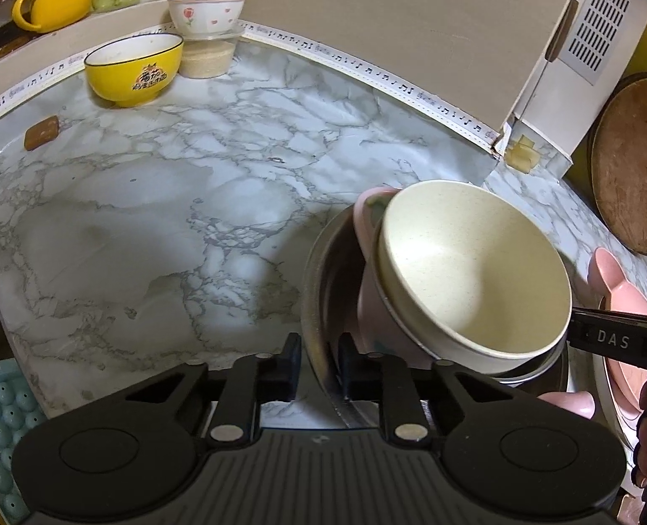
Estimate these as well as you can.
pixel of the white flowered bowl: x=206, y=13
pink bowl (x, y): x=365, y=229
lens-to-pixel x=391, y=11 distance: 10.6 in
